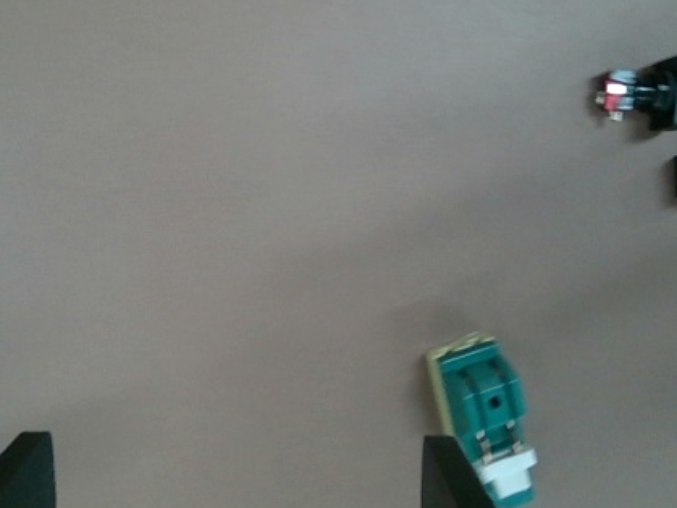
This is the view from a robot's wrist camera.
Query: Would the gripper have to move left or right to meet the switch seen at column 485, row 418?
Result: right
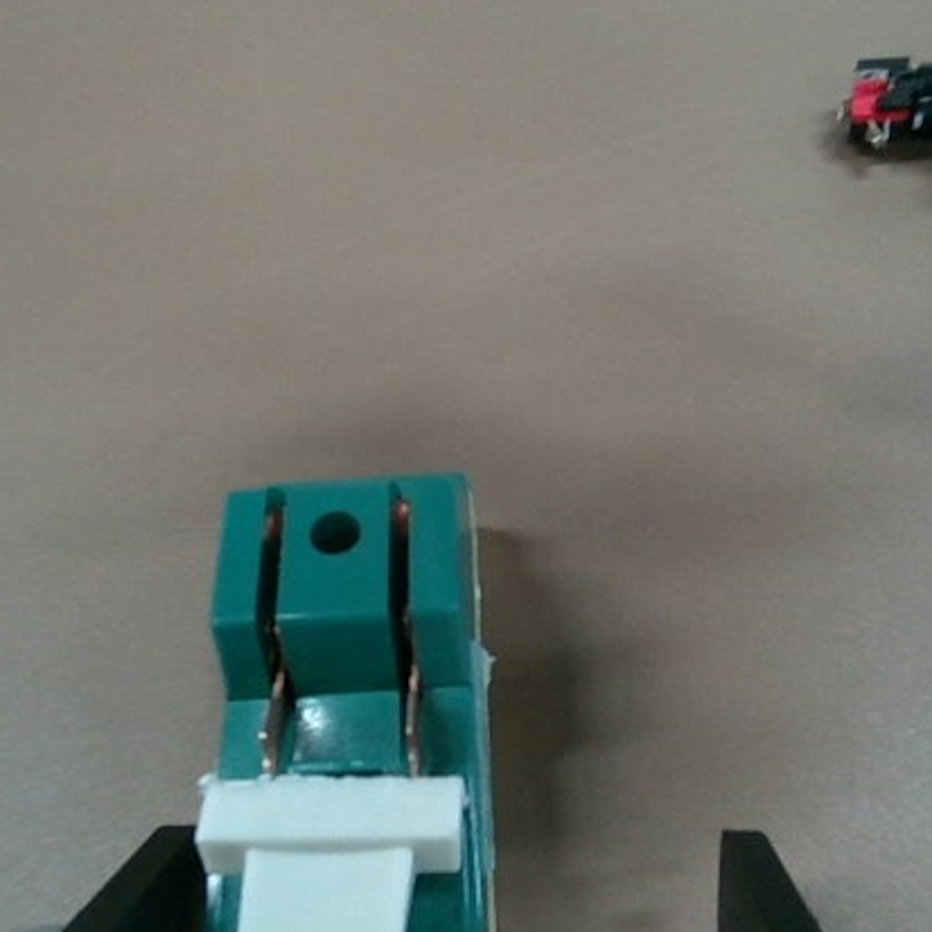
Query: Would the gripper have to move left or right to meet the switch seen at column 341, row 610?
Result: left
